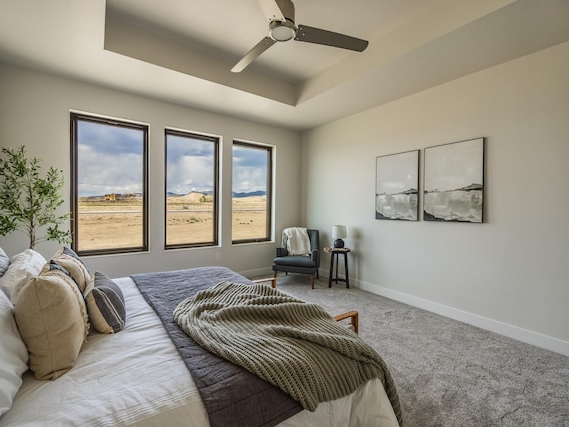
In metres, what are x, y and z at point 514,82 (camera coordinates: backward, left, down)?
(-2.76, -2.25, -1.29)

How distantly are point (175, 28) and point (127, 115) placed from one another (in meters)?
1.41

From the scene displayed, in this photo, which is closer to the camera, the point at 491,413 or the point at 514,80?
the point at 491,413

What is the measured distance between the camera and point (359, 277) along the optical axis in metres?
4.28

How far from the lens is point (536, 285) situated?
8.75 ft

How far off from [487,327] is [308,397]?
2784mm

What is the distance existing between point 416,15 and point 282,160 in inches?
117

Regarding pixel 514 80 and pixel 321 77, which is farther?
pixel 321 77

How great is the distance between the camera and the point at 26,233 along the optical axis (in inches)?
116

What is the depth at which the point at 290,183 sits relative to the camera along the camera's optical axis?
17.2ft

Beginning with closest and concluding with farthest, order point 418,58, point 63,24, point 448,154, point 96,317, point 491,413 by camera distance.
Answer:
point 96,317 < point 491,413 < point 63,24 < point 418,58 < point 448,154

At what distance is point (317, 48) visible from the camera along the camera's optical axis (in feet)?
9.90

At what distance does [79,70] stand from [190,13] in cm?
149

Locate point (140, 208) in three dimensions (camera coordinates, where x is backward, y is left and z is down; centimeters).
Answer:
(-383, 207, -7)

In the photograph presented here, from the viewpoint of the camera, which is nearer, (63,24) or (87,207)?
(63,24)

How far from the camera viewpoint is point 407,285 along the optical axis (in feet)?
12.0

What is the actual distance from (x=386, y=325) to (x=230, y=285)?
6.16ft

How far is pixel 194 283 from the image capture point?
2.27 metres

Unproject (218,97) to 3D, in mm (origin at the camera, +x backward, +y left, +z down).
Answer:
(-3641, 897, -1562)

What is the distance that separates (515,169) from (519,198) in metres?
0.29

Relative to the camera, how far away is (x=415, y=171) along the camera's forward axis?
3543mm

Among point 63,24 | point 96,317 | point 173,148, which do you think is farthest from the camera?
point 173,148

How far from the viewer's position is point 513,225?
2.80 meters
